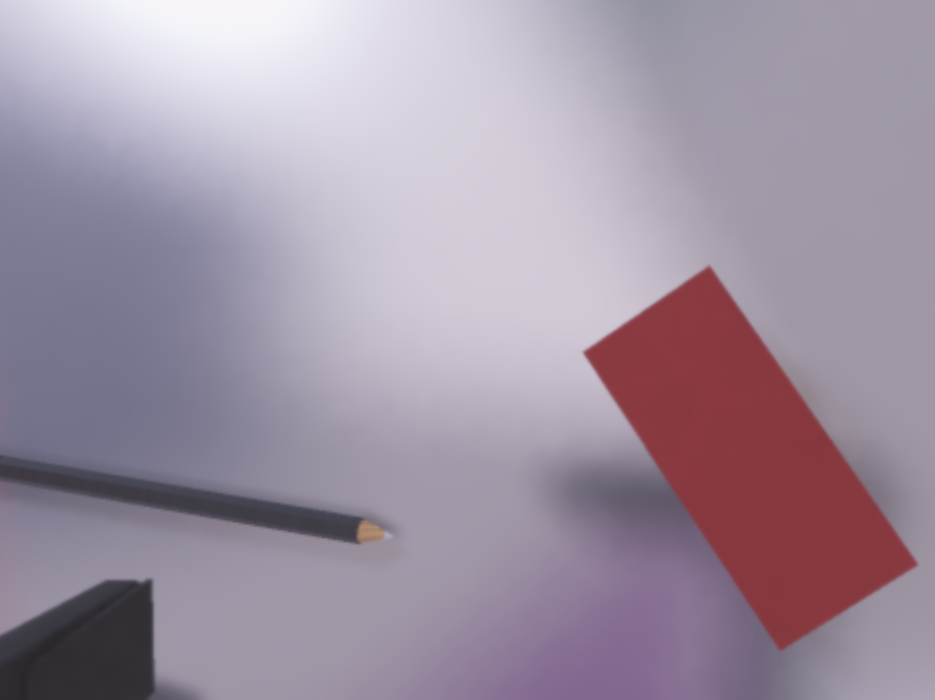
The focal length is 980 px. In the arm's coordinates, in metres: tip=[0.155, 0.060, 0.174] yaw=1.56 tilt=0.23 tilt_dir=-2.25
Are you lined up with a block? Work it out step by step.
Block: at (748, 460)
Where the gripper would land: (653, 525)
Offset right in the image ≈ 0.024 m
Offset up in the image ≈ 0.019 m
Image right, in the arm's axes = (cos(yaw), sin(yaw)) = (cos(1.56), sin(1.56)) = (0.011, 1.000)
Image up, in the arm's axes = (-sin(yaw), cos(yaw)) = (-1.000, 0.011)
Move = offset right × image right + offset up × image up = 0.024 × (0.011, 1.000) + 0.019 × (-1.000, 0.011) = (-0.019, 0.024) m
New position = tip + move = (0.155, 0.060) + (-0.019, 0.024) = (0.136, 0.084) m
Length of the move = √((-0.019)² + 0.024²) = 0.031 m
Lined up (within 0.02 m)? 0.031 ≥ 0.02, so no
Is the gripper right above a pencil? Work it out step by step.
Pencil: at (170, 497)
Where the gripper would land: (653, 525)
Offset right in the image ≈ -0.133 m
Offset up in the image ≈ 0.004 m
Image right, in the arm's axes = (cos(yaw), sin(yaw)) = (cos(1.56), sin(1.56)) = (0.011, 1.000)
Image up, in the arm's axes = (-sin(yaw), cos(yaw)) = (-1.000, 0.011)
Move = offset right × image right + offset up × image up = -0.133 × (0.011, 1.000) + 0.004 × (-1.000, 0.011) = (-0.005, -0.133) m
New position = tip + move = (0.155, 0.060) + (-0.005, -0.133) = (0.150, -0.073) m
Length of the move = √((-0.005)² + (-0.133)²) = 0.133 m
Lined up (within 0.02 m)? 0.133 ≥ 0.02, so no
